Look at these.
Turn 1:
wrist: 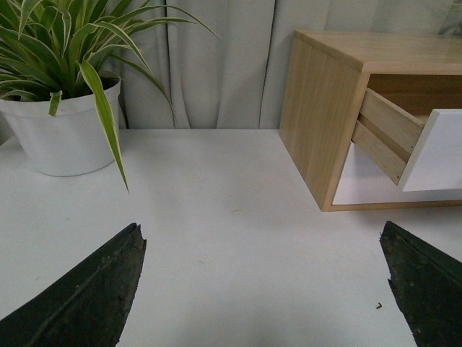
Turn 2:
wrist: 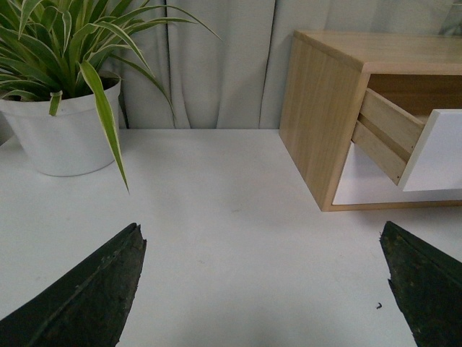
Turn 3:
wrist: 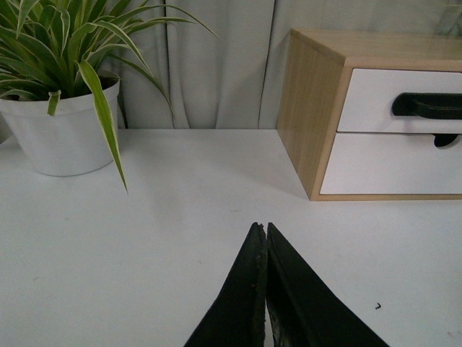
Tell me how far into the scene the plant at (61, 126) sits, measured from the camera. It's about 0.405 meters away.
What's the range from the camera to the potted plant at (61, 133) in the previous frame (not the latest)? I'd estimate 0.414 meters.
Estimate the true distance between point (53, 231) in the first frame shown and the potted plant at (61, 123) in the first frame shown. They're about 0.150 meters apart.
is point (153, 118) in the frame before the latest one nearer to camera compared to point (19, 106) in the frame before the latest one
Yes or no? no
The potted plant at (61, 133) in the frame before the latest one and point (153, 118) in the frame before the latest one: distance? It comes to 0.227 meters.
